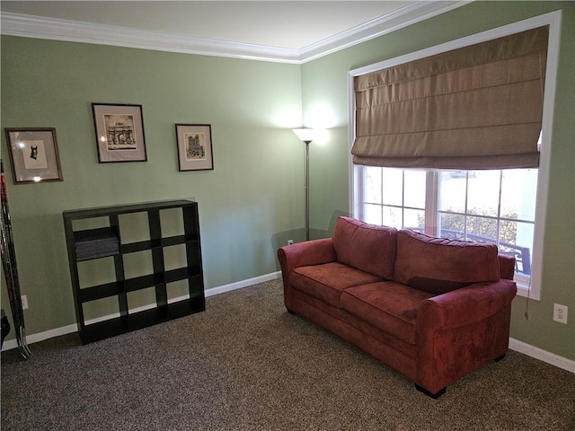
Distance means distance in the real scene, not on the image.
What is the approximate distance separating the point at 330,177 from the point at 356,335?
1941 mm

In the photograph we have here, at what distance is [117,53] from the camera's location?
325 cm

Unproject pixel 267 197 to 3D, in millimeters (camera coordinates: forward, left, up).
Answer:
(4273, 230, 210)

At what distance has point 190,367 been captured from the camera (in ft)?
8.78

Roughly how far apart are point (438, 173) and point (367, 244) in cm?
83

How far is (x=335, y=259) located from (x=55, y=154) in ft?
8.37

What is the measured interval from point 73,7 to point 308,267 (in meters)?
2.69

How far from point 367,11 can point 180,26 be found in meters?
1.57

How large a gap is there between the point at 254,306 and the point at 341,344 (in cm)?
109

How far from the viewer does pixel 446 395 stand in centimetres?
226

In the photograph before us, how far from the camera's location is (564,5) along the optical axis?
2.21m

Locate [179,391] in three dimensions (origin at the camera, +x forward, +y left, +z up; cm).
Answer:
(241, 69, -113)

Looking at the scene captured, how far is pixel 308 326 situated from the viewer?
127 inches

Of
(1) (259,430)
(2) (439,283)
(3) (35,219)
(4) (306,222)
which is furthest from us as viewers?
(4) (306,222)

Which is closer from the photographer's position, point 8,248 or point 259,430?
point 259,430

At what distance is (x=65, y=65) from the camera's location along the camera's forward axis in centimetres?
304

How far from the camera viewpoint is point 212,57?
12.2 ft

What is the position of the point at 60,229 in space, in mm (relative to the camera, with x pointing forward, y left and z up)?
(3168, 1915, -118)

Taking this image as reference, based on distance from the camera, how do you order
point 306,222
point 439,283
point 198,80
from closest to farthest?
point 439,283, point 198,80, point 306,222

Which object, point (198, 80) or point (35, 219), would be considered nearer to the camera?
point (35, 219)

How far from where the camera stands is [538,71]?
2.36 meters

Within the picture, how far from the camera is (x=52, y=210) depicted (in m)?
3.12

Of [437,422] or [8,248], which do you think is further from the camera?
[8,248]
